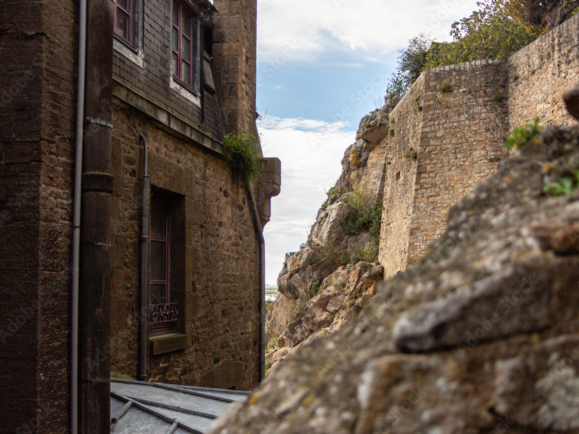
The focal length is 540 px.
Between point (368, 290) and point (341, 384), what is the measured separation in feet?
50.8

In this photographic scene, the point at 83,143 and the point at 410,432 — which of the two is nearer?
the point at 410,432

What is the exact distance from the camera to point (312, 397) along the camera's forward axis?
4.61 feet

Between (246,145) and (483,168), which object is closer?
(246,145)

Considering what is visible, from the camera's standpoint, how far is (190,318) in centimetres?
716

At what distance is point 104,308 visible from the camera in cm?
433

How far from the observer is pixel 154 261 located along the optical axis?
274 inches

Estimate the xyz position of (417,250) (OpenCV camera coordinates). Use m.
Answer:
(3.52, 0.93, 14.60)

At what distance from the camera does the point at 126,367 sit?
226 inches

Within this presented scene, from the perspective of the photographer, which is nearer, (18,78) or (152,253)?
(18,78)

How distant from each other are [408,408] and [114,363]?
490 cm

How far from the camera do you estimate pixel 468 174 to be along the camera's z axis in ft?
47.2

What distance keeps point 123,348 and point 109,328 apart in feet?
4.64

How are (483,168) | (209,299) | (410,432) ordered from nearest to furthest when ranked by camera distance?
(410,432), (209,299), (483,168)

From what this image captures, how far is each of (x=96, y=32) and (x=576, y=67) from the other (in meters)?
10.5

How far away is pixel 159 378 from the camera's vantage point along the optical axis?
20.9 ft

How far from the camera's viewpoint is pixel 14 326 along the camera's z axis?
3.84 metres

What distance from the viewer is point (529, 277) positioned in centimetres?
131

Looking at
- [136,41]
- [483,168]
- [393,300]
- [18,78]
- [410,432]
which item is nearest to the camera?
[410,432]

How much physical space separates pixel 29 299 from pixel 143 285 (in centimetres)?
219

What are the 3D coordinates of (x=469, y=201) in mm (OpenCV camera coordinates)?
(598, -50, 1768)

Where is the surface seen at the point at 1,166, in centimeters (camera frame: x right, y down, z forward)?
(-212, -37, 399)

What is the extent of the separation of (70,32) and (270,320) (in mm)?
18408
